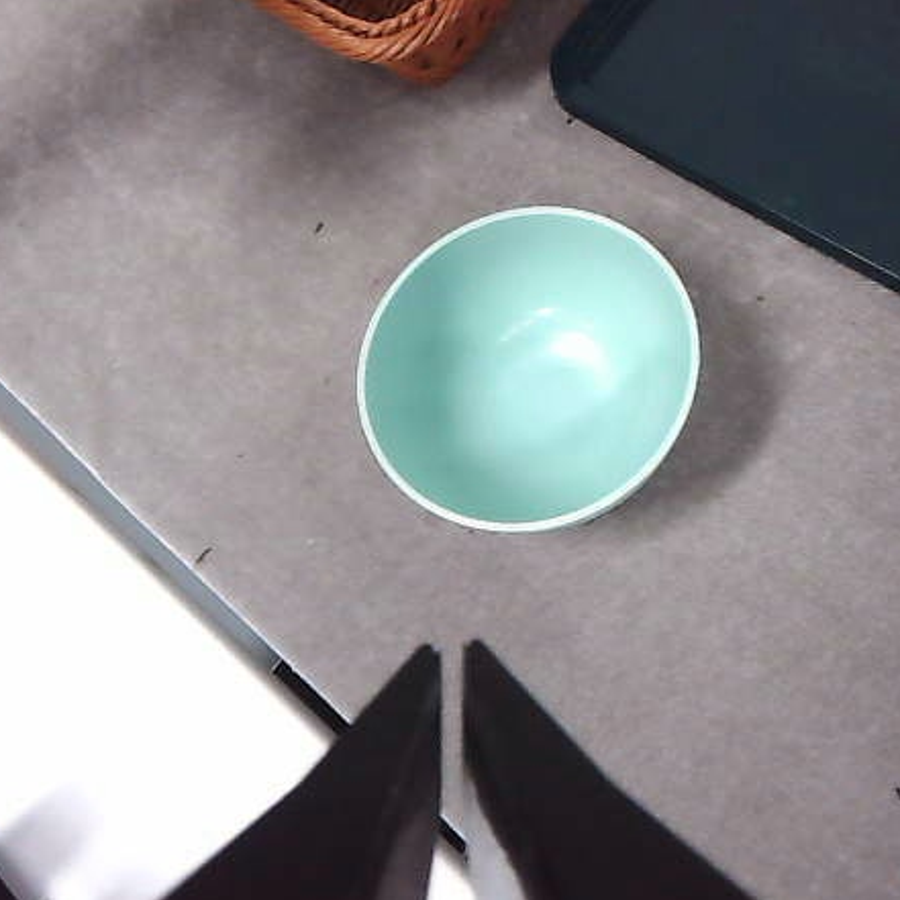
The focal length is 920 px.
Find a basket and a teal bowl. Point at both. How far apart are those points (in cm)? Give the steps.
Basket: pixel (415, 21), depth: about 36.6 cm
Teal bowl: pixel (527, 362), depth: about 37.0 cm
Gap in the image plane: about 14.2 cm
Depth gap = 37.0 - 36.6 = 0.4 cm
Distance = sqrt(gap in the image plane^2 + depth gap^2) = sqrt(14.2^2 + 0.4^2) = 14.2 cm
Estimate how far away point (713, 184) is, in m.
0.368
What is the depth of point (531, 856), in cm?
7.4
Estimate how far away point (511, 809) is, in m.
0.083
